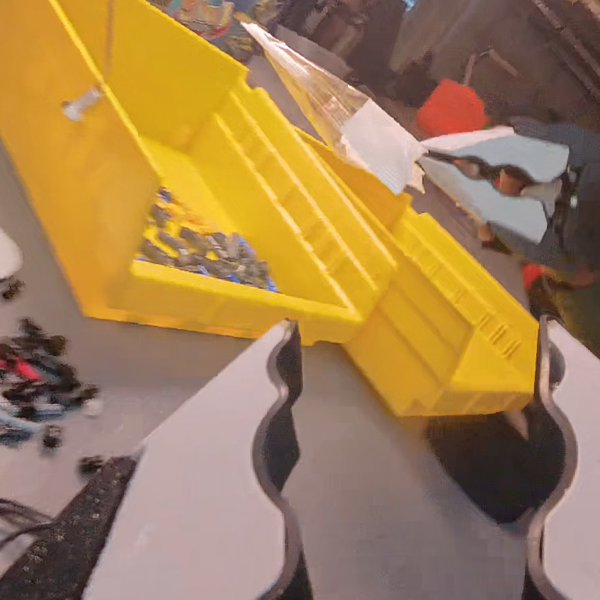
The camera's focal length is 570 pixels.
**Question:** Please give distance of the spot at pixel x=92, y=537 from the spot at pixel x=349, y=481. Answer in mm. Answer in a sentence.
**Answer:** Taking depth into account, the spot at pixel x=92, y=537 and the spot at pixel x=349, y=481 are 321 mm apart.

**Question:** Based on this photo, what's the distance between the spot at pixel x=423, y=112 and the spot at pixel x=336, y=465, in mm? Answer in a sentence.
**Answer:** The estimated distance from the spot at pixel x=336, y=465 to the spot at pixel x=423, y=112 is 3108 mm.

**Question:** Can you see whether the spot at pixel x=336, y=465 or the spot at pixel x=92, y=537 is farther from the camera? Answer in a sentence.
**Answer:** In this photo, of the spot at pixel x=336, y=465 and the spot at pixel x=92, y=537, the more distant one is the spot at pixel x=336, y=465.

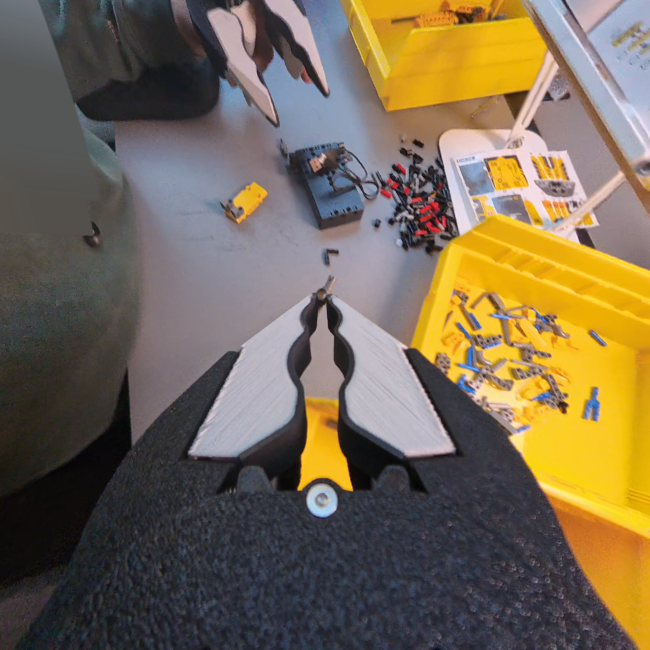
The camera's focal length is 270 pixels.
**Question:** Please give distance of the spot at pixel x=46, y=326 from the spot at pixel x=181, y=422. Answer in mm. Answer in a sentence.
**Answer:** Taking depth into account, the spot at pixel x=46, y=326 and the spot at pixel x=181, y=422 are 229 mm apart.

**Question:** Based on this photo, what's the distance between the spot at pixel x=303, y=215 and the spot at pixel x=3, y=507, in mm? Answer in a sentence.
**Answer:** The estimated distance from the spot at pixel x=3, y=507 to the spot at pixel x=303, y=215 is 445 mm.

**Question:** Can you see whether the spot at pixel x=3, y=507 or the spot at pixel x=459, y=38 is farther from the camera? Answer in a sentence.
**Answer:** In this photo, of the spot at pixel x=3, y=507 and the spot at pixel x=459, y=38, the more distant one is the spot at pixel x=459, y=38.

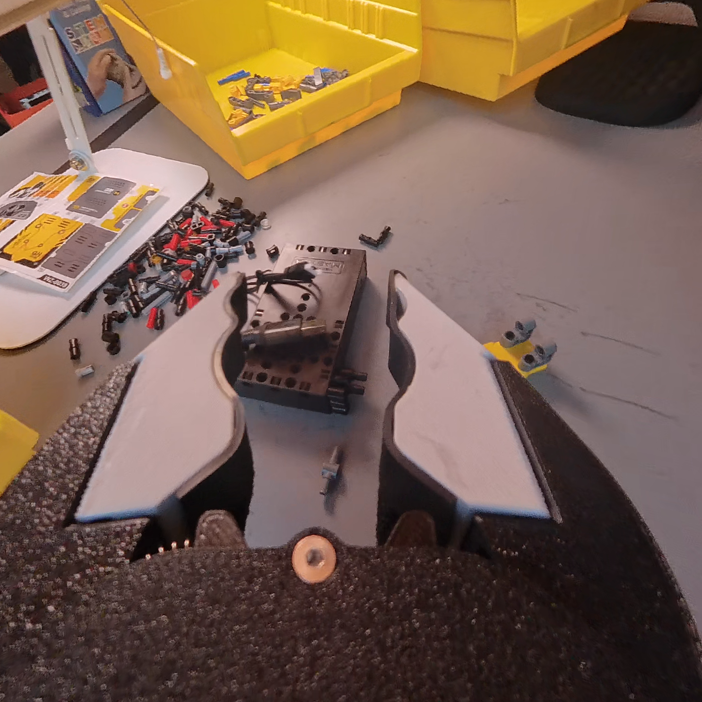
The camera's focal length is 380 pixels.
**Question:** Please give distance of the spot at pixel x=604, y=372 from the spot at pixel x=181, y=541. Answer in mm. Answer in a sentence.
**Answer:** Taking depth into account, the spot at pixel x=604, y=372 and the spot at pixel x=181, y=541 are 222 mm apart.

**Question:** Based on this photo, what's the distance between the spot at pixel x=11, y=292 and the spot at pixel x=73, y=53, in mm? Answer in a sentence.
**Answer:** The estimated distance from the spot at pixel x=73, y=53 to the spot at pixel x=11, y=292 is 308 mm.

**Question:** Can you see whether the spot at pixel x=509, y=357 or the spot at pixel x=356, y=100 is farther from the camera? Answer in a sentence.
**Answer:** In this photo, of the spot at pixel x=509, y=357 and the spot at pixel x=356, y=100, the more distant one is the spot at pixel x=356, y=100.

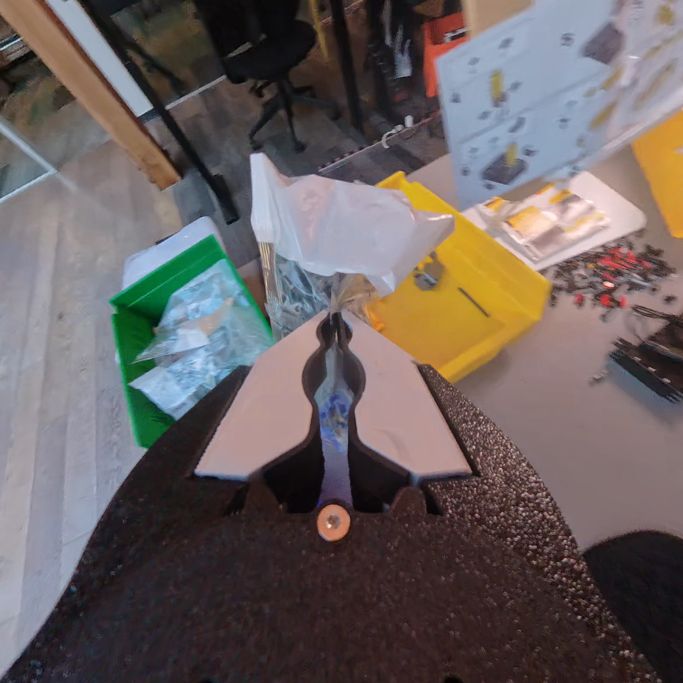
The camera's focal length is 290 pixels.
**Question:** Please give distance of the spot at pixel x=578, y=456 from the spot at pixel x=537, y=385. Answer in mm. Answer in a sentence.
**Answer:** Taking depth into account, the spot at pixel x=578, y=456 and the spot at pixel x=537, y=385 are 87 mm apart.

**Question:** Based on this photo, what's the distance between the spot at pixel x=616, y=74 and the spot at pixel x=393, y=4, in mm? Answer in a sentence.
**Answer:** The estimated distance from the spot at pixel x=393, y=4 to the spot at pixel x=616, y=74 is 2259 mm.

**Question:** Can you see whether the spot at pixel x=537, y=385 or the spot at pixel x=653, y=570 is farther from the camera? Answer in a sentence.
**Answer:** In this photo, of the spot at pixel x=537, y=385 and the spot at pixel x=653, y=570, the more distant one is the spot at pixel x=537, y=385.

